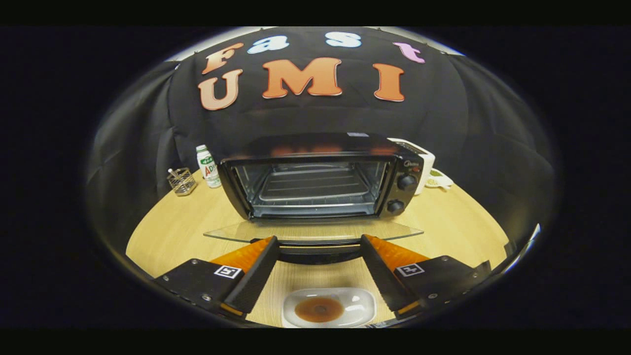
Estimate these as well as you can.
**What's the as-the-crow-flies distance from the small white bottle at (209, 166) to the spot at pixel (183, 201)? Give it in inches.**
8.3in

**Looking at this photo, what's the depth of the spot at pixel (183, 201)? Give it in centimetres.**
43.8cm

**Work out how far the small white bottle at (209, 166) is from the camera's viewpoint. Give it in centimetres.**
43.8cm

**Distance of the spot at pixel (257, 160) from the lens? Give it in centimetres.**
21.1cm

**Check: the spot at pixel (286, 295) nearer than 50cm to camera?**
Yes

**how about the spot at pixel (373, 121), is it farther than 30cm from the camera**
Yes

